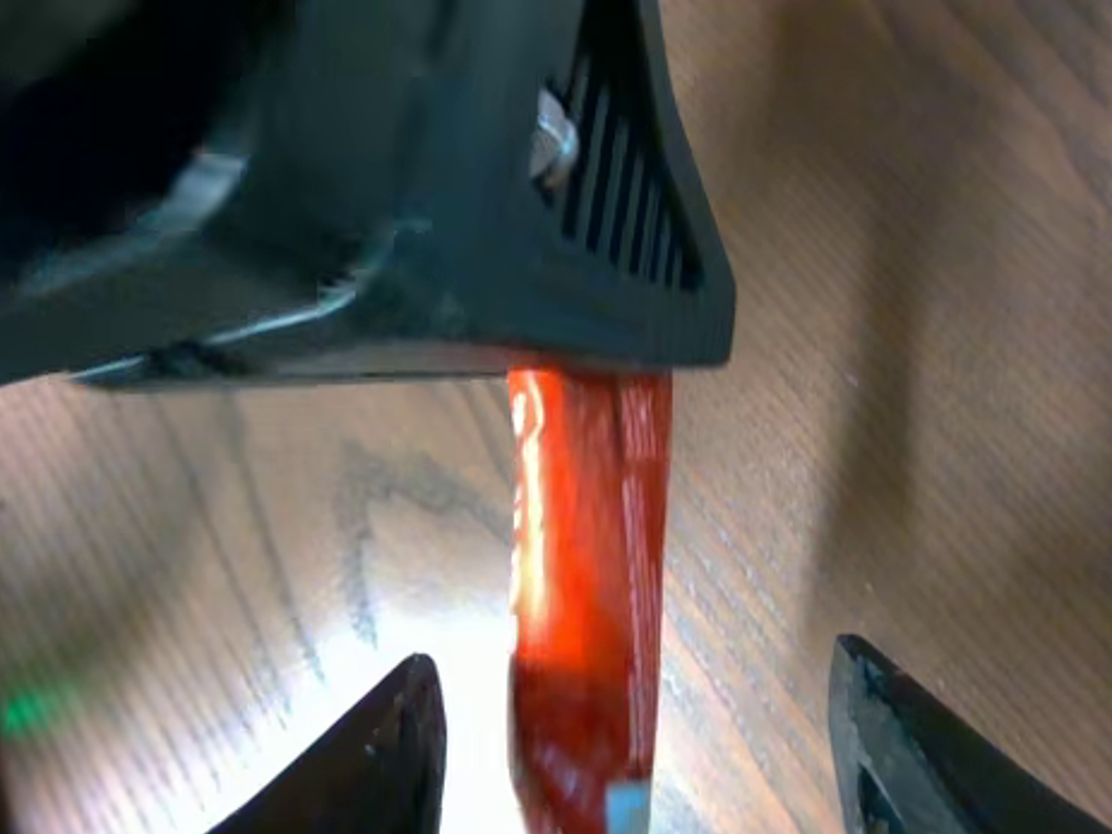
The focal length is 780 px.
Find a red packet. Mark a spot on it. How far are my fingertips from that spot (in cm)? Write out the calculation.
Where the fingertips would meet: at (615, 715), depth: about 9.5 cm
Red packet: at (589, 541), depth: about 9.5 cm
Forward = object depth - fingertip depth = 9.5 - 9.5 = 0.0 cm
Right of the fingertips: about -0.3 cm
Down from the fingertips: about -2.1 cm
Distance = sqrt(forward^2 + right^2 + down^2) = sqrt(0.0^2 + (-0.3)^2 + (-2.1)^2) = 2.1 cm
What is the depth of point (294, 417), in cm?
25.2
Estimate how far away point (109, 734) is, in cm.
24.2
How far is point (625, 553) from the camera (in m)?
0.098
